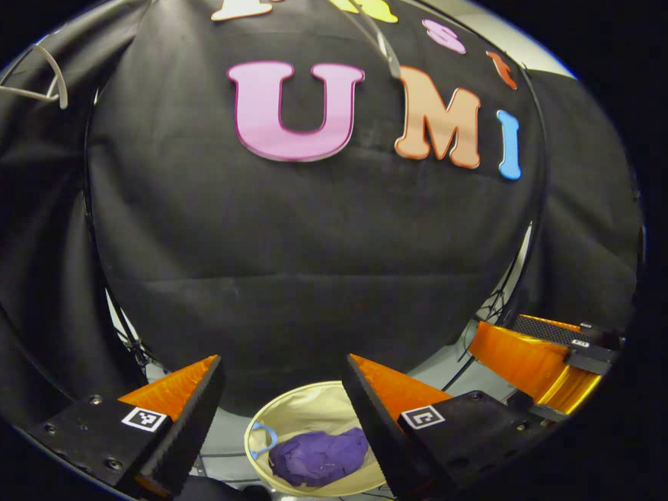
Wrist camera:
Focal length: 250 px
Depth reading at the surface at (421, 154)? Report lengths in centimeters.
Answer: 52.2cm
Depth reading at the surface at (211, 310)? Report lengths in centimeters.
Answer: 48.2cm
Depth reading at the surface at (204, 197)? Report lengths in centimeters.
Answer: 42.4cm
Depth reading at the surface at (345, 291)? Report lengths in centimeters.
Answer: 58.0cm
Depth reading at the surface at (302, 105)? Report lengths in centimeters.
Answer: 43.3cm
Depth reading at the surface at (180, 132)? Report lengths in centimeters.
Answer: 36.5cm
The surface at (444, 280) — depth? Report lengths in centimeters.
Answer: 63.6cm
